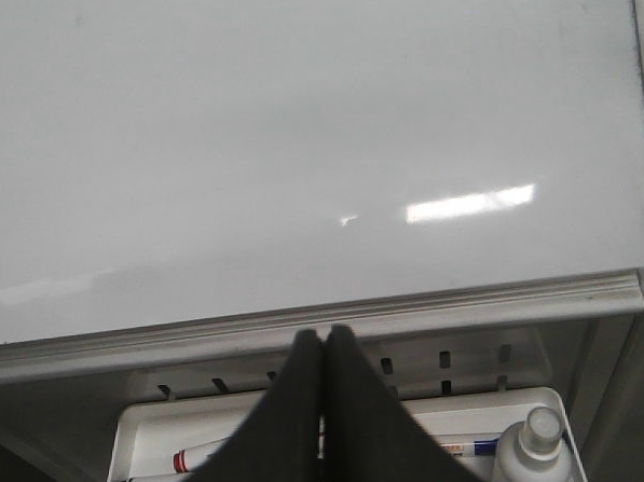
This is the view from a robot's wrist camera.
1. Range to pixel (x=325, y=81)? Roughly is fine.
about 0.24 m
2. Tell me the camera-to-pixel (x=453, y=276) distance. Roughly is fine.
about 0.24 m
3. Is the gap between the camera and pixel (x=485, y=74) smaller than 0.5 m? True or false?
true
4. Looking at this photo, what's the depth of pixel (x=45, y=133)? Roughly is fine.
about 0.26 m
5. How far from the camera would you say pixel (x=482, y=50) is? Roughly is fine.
about 0.23 m
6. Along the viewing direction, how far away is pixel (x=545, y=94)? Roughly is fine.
about 0.23 m
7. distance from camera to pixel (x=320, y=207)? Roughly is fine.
about 0.25 m
